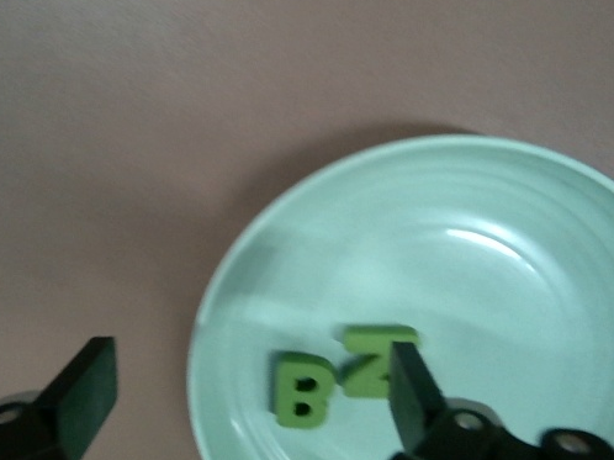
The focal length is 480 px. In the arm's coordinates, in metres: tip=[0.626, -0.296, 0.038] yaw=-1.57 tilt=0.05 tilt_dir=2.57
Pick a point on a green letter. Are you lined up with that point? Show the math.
Green letter: at (302, 376)
Going straight down, the gripper lands at: (261, 323)
Offset right in the picture ≈ 0.017 m
Offset up in the picture ≈ -0.023 m
Picture right, in the arm's axes = (cos(yaw), sin(yaw)) = (cos(-1.57), sin(-1.57)) = (0.001, -1.000)
Picture up, in the arm's axes = (-sin(yaw), cos(yaw)) = (1.000, 0.001)
Move = offset right × picture right + offset up × picture up = 0.017 × (0.001, -1.000) + (-0.023) × (1.000, 0.001) = (-0.023, -0.017) m
Goal = tip + move = (0.626, -0.296) + (-0.023, -0.017) = (0.603, -0.313) m
Length of the move = √((-0.023)² + (-0.017)²) = 0.029 m
Lined up (within 0.02 m)? 0.029 ≥ 0.02, so no
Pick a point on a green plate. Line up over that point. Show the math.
Green plate: at (528, 268)
Going straight down, the gripper lands at: (261, 323)
Offset right in the picture ≈ 0.109 m
Offset up in the picture ≈ 0.022 m
Picture right, in the arm's axes = (cos(yaw), sin(yaw)) = (cos(-1.57), sin(-1.57)) = (0.001, -1.000)
Picture up, in the arm's axes = (-sin(yaw), cos(yaw)) = (1.000, 0.001)
Move = offset right × picture right + offset up × picture up = 0.109 × (0.001, -1.000) + 0.022 × (1.000, 0.001) = (0.022, -0.109) m
Goal = tip + move = (0.626, -0.296) + (0.022, -0.109) = (0.648, -0.405) m
Length of the move = √(0.022² + (-0.109)²) = 0.111 m
Lined up before moving (within 0.02 m)? 0.111 ≥ 0.02, so no
